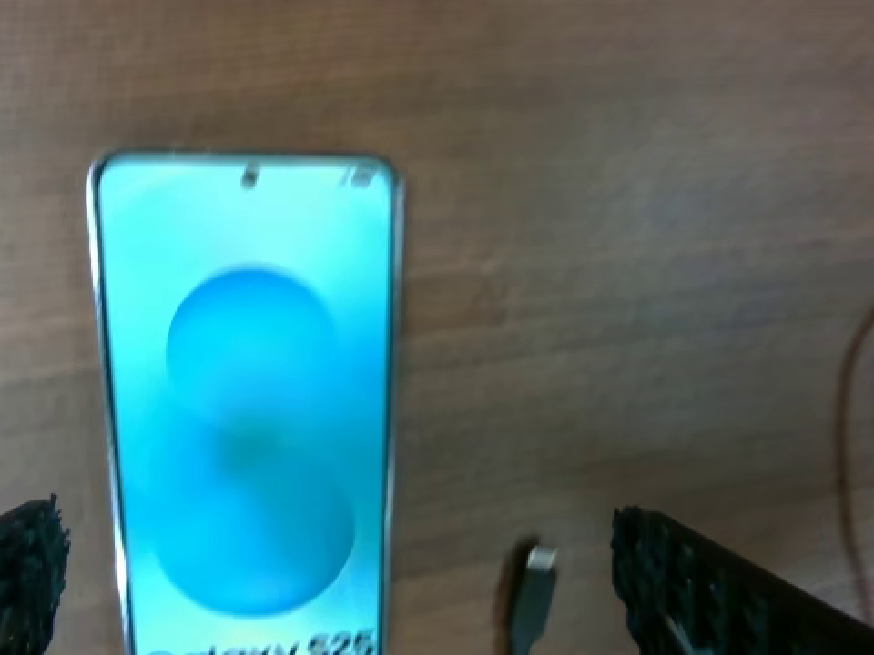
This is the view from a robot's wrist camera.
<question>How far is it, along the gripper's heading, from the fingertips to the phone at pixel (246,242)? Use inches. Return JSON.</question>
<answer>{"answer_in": 2.4}</answer>
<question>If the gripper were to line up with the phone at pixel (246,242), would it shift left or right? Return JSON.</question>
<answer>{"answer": "left"}</answer>
